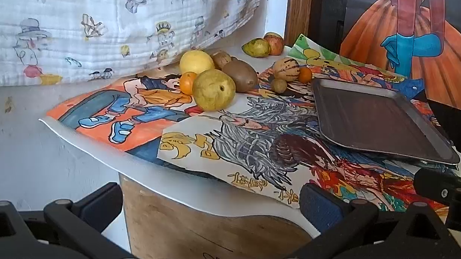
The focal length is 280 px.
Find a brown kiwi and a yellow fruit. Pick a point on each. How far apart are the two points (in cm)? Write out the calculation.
Brown kiwi: pixel (242, 73), depth ~ 42.0 cm
Yellow fruit: pixel (213, 90), depth ~ 32.9 cm
Offset across the image ~ 5.8 cm
Depth offset = 42.0 - 32.9 = 9.1 cm
Distance = sqrt(offset across the image**2 + depth offset**2) = sqrt(5.8**2 + 9.1**2) = 10.8 cm
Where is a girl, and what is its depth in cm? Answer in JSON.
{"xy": [403, 36], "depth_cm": 80.7}
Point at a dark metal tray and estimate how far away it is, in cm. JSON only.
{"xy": [368, 119], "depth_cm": 37.6}
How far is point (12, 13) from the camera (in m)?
0.213
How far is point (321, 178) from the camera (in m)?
0.225
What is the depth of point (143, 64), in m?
0.396
